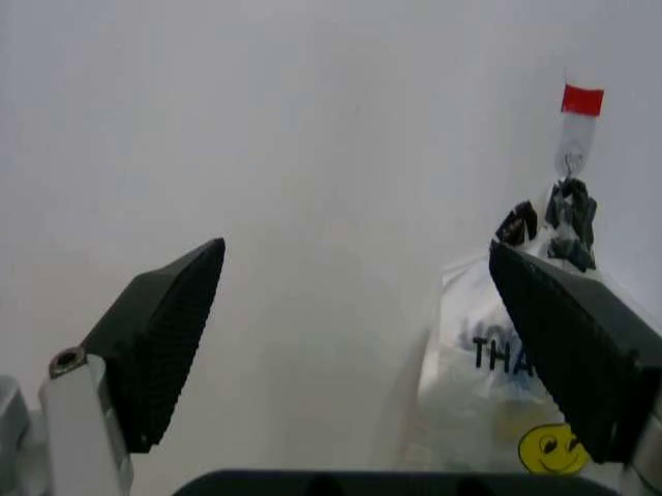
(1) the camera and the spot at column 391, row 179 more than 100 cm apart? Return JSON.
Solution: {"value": false}
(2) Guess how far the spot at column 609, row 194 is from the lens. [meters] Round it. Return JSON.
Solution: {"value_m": 0.44}
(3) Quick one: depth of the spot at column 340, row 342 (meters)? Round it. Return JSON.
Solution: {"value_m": 0.47}
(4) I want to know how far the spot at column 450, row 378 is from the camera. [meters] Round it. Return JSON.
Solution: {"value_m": 0.44}
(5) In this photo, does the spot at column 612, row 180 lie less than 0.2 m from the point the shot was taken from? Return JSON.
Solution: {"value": false}
